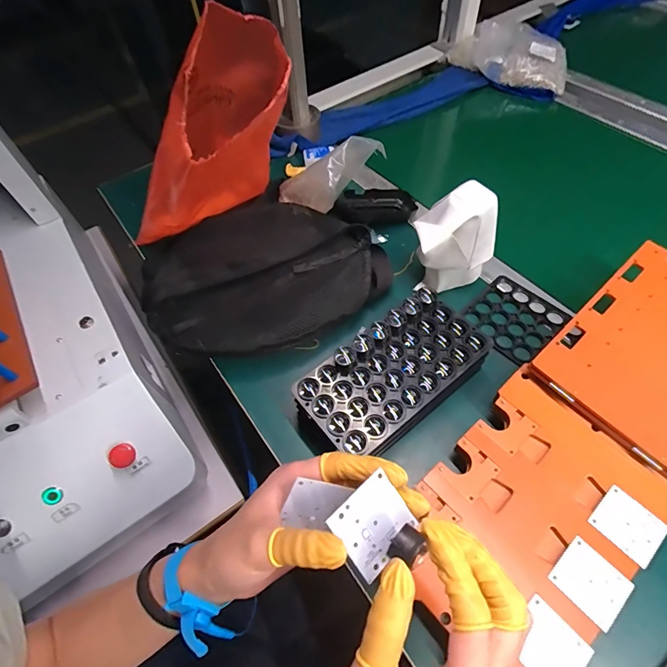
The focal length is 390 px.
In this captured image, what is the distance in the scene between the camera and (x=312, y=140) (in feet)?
2.293

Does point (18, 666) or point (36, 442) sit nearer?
point (18, 666)

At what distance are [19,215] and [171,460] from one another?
1.650 ft

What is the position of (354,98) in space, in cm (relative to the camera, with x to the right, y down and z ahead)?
(4.3, -49.2, 82.1)

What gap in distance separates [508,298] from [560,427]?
0.185 m

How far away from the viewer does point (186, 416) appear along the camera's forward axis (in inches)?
29.80

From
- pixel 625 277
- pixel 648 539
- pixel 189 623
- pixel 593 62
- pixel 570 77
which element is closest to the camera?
pixel 189 623

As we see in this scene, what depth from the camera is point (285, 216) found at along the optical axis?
54.4 cm

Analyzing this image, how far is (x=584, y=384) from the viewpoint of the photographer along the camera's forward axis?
38.0 cm

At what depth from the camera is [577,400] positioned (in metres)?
0.373

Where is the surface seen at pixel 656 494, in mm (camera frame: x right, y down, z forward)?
(276, 138, 337)

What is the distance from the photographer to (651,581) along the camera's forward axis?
13.24 inches

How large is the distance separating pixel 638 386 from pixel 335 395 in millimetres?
290

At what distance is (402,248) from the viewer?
565 millimetres

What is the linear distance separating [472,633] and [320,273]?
0.394 m

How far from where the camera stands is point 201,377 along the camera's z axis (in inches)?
44.57

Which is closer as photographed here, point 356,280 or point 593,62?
point 356,280

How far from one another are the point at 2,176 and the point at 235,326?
0.446m

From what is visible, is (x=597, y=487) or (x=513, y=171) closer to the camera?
(x=597, y=487)

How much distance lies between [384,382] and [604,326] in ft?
0.778

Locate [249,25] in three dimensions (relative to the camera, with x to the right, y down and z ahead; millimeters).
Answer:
(-95, -346, 441)

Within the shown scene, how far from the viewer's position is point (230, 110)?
0.580 meters

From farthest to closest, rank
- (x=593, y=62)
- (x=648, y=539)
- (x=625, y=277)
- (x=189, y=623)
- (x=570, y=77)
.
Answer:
(x=593, y=62), (x=570, y=77), (x=625, y=277), (x=648, y=539), (x=189, y=623)
